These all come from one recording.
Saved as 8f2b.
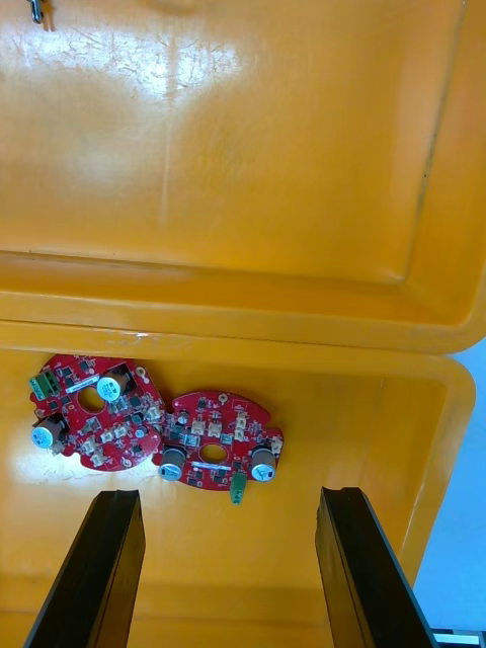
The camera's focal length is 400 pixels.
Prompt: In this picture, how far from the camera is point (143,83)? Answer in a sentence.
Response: Point (143,83) sits about 8.5 inches away.

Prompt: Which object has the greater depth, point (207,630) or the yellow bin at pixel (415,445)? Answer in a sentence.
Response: Point (207,630) lies farther out.

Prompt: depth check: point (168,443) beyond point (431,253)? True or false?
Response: True.

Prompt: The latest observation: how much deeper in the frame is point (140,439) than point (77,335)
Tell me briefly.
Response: Just about 3.0 inches.

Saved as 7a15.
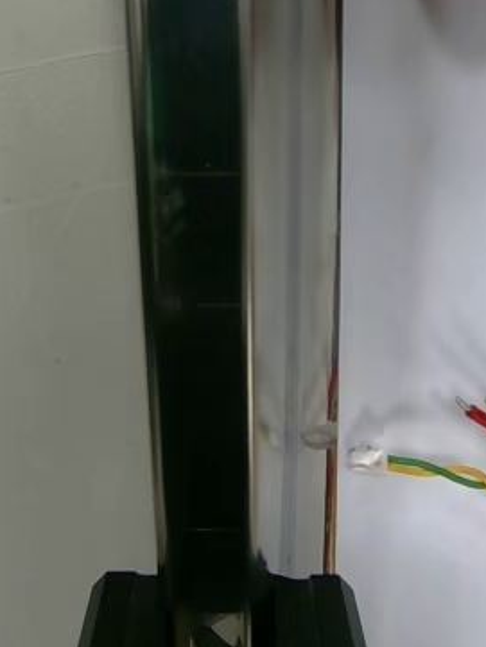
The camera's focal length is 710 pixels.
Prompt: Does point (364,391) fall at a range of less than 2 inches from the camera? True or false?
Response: False.

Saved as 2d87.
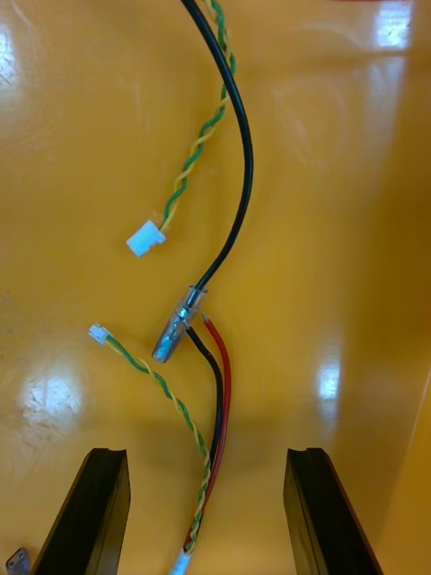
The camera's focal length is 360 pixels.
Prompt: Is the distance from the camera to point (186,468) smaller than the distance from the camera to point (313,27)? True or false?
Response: False.

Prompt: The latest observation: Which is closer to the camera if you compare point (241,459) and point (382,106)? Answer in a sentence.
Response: The closer one is point (382,106).

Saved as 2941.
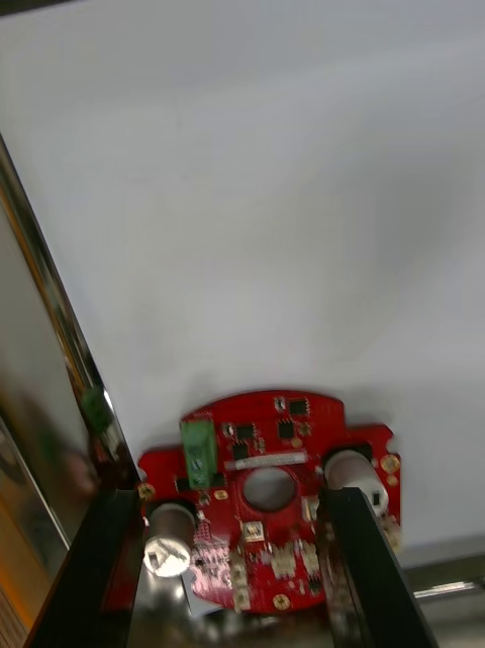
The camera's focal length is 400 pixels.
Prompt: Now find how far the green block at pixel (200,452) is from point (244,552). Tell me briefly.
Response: About 1.8 inches.

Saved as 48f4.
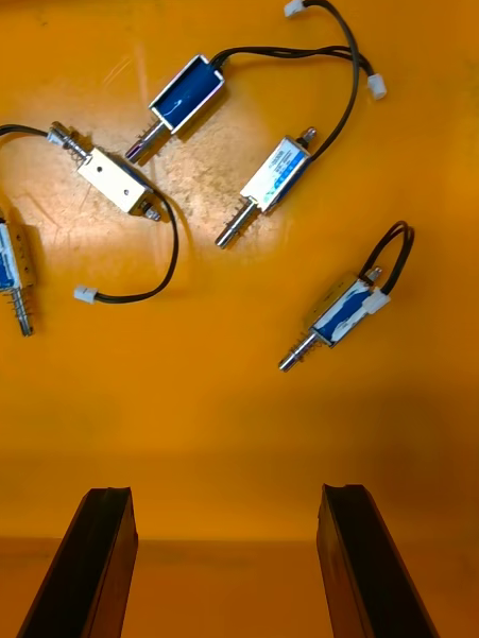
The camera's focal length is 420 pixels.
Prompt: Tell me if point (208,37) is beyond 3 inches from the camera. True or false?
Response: True.

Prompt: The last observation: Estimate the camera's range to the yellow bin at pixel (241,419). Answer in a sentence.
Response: The camera is 8.3 inches from the yellow bin at pixel (241,419).

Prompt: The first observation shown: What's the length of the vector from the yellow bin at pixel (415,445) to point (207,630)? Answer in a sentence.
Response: The distance is about 9.1 inches.

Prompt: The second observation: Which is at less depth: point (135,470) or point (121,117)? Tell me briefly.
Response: Going with point (121,117).

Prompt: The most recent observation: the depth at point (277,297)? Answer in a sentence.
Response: It's roughly 7.6 inches from the lens.

